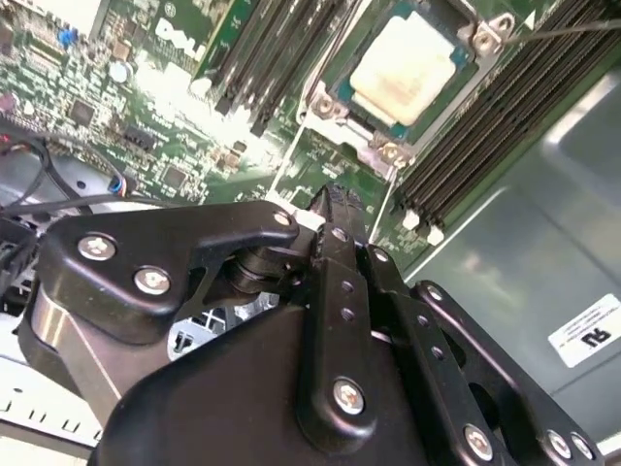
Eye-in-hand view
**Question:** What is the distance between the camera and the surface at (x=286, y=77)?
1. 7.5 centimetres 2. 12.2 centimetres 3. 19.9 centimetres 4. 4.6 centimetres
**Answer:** 3.

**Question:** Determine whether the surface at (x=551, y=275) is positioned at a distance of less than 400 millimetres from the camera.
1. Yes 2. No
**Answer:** 1.

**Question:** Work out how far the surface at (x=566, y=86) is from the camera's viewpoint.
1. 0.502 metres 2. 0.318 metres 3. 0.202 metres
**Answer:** 3.

